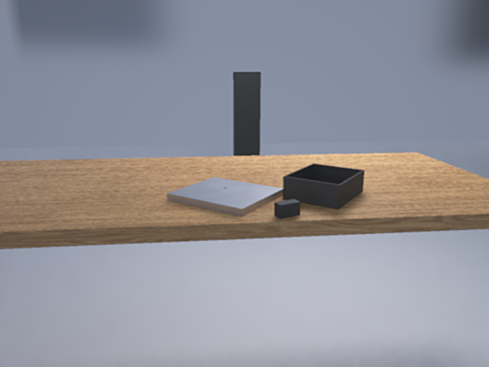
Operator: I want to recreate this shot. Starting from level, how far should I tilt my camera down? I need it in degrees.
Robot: 15°
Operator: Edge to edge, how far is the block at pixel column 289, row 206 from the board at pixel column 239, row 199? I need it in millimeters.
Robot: 45 mm
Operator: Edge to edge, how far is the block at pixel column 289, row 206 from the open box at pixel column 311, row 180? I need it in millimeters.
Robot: 59 mm
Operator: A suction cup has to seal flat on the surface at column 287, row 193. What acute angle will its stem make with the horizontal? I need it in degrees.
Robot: 0°
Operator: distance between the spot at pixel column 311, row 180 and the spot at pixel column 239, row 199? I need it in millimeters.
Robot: 143 mm
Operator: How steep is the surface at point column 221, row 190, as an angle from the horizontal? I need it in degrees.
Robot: 0°
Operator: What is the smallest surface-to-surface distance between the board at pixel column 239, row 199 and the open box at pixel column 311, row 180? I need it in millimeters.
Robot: 11 mm
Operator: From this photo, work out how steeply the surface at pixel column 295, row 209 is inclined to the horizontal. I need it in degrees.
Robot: 90°
